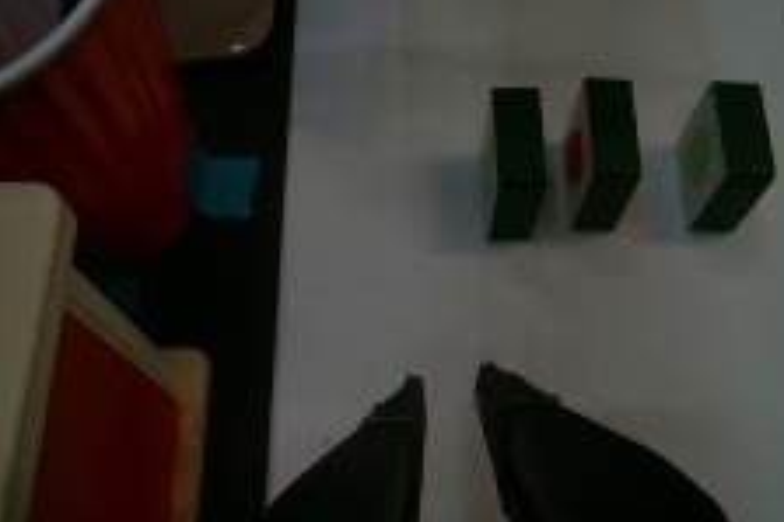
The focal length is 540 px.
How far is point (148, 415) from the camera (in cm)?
18.5
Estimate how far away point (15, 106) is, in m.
0.146
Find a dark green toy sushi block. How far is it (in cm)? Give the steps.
Position in the image: (726, 152)
Opposite edges: (680, 155), (771, 155)
Size in pixels = 771 − 680 = 91 px
Actual size ≈ 3.9 cm
Depth = focal length × actual size ÷ size in pixels = 540 × 3.9 ÷ 91 = 23.1 cm
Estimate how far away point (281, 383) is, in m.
0.224
